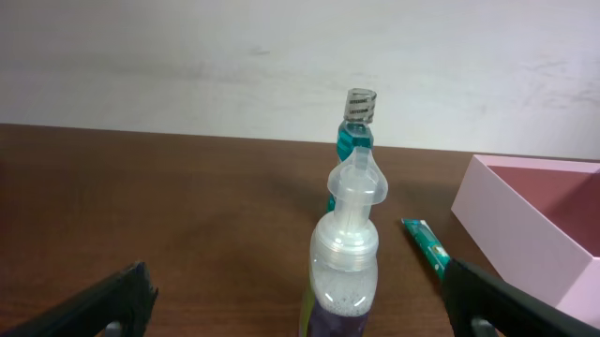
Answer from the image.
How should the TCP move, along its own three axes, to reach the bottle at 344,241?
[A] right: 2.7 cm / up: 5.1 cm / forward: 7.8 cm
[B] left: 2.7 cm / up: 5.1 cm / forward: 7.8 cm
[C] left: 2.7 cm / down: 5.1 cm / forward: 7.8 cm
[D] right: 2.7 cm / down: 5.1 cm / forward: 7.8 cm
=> [D]
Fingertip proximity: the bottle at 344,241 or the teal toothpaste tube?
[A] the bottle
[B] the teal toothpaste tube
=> [A]
